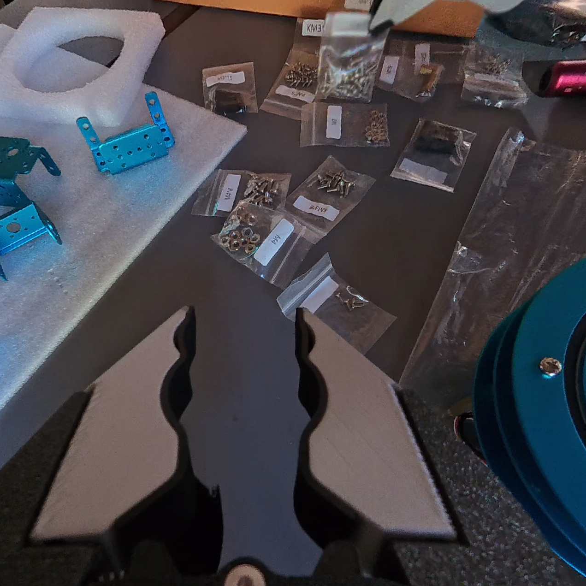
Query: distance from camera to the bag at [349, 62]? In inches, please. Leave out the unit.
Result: 10.3
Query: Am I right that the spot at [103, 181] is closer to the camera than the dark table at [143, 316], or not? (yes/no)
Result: no
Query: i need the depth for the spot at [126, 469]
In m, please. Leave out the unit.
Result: 0.065
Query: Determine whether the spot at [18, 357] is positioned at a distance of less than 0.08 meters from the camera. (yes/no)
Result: no
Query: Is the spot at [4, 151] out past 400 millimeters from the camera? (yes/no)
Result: no
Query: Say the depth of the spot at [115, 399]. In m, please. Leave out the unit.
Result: 0.082
